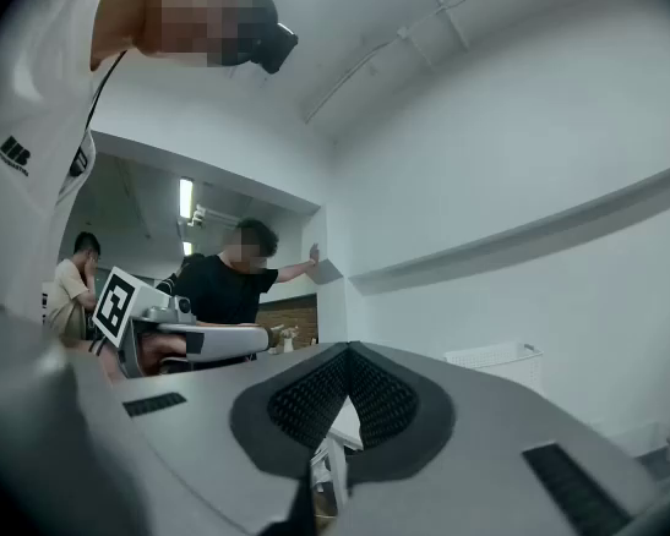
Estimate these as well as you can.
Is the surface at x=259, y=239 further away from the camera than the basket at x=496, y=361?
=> yes
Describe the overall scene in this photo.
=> The view is from a gripper with dark textured finger pads, in a room with plain pale walls. On the left, someone in a white top leans in close to the camera, while a person in a black T-shirt reaches an arm toward the wall and another in a light shirt sits farther back. A device bearing a black-and-white square marker is also on the left, and a white basket is on the right.
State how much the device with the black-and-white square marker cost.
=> The photo can't show its cost.
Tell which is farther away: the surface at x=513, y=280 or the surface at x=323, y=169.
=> surface at x=323, y=169
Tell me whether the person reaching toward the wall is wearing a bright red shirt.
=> No, the shirt is black.
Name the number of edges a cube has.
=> Twelve.
